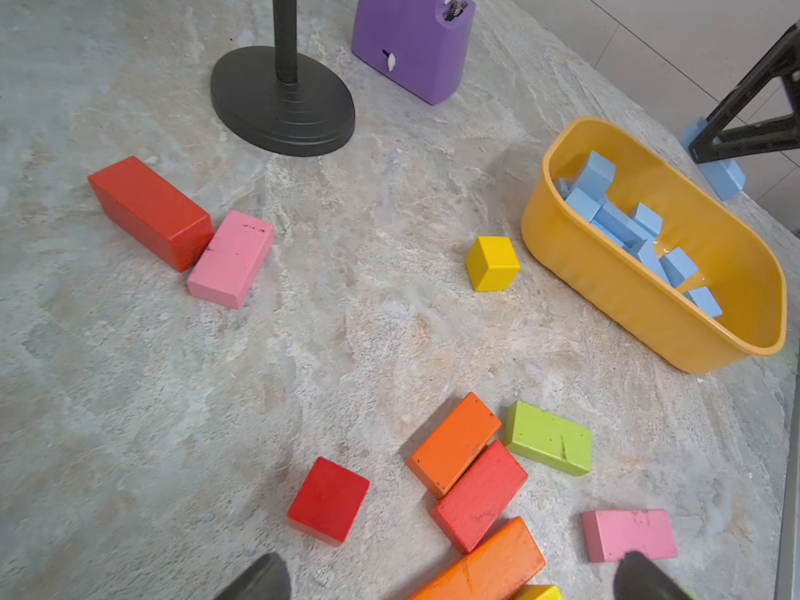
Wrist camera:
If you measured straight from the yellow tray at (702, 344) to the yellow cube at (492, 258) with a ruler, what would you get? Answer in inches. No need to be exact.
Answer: 7
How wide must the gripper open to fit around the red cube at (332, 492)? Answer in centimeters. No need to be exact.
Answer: 3
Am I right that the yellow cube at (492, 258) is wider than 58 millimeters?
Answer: no
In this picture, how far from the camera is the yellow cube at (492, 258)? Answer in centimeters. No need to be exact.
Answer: 29
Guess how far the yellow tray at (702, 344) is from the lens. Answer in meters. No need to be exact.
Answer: 0.31
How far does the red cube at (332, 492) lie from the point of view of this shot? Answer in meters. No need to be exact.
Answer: 0.19
